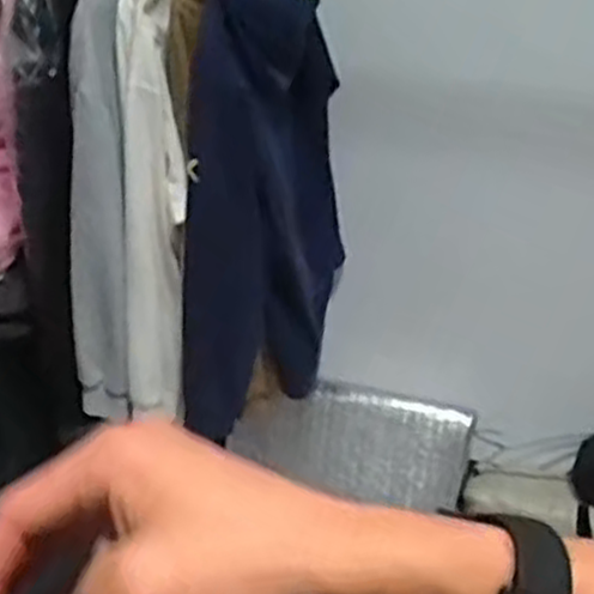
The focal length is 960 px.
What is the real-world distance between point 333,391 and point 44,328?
2.056 feet

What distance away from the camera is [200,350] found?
5.297 ft

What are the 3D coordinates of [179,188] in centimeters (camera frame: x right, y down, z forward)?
(-18.0, -16.5, 145.9)

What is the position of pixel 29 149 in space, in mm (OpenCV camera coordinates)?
(-428, -237, 1519)

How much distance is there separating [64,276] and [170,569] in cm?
136.1

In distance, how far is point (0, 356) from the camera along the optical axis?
188.6cm

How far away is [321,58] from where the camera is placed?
69.00 inches

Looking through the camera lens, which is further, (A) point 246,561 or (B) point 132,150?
(B) point 132,150

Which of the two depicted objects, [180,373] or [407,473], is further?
[407,473]

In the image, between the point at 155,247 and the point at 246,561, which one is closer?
the point at 246,561

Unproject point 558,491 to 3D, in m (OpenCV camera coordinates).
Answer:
(0.550, 0.410, 2.043)

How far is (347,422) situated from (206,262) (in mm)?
681

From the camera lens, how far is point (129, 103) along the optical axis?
4.715ft

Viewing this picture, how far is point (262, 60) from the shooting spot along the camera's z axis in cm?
152.2

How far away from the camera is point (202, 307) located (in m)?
1.563

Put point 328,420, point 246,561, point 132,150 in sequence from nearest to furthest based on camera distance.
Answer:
point 246,561, point 132,150, point 328,420

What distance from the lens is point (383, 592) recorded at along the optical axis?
1.067 ft

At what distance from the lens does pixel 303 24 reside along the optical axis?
157.9 centimetres

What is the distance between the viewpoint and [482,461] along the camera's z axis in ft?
6.948

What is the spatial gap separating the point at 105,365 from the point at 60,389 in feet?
1.053

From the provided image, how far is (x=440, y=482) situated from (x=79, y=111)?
1151 mm

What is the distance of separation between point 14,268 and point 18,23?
48.5 cm

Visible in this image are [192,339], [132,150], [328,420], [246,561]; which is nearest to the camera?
[246,561]
